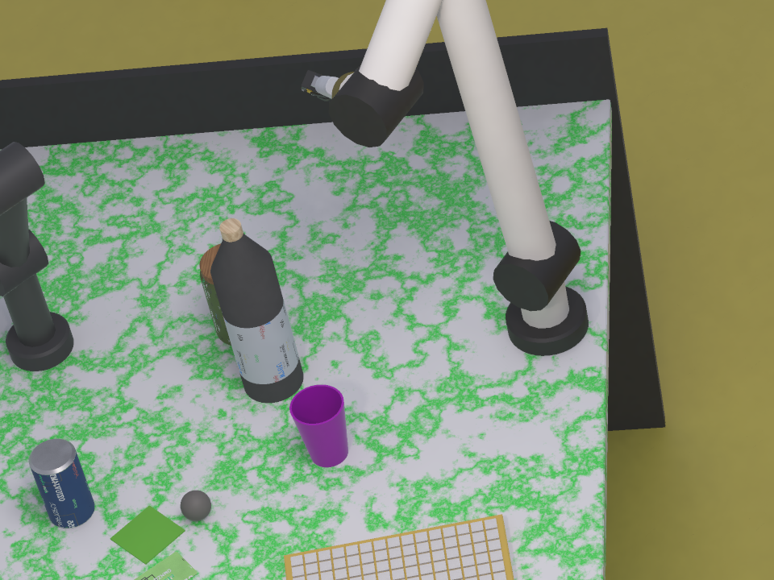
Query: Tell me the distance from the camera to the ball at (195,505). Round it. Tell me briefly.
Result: The depth of the ball at (195,505) is 4.1 m.
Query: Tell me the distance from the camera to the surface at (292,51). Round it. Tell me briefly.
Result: The depth of the surface at (292,51) is 6.0 m.
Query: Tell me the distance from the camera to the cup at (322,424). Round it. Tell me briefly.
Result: The depth of the cup at (322,424) is 4.1 m.
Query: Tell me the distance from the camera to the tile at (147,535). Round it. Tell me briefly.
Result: The depth of the tile at (147,535) is 4.1 m.
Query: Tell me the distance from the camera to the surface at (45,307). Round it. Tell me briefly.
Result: The depth of the surface at (45,307) is 4.3 m.
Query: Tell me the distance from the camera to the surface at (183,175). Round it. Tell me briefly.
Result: The depth of the surface at (183,175) is 4.6 m.
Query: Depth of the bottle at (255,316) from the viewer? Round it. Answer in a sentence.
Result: The range from the camera to the bottle at (255,316) is 4.1 m.
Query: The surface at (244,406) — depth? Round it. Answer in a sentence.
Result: The camera sees the surface at (244,406) at a depth of 4.3 m.
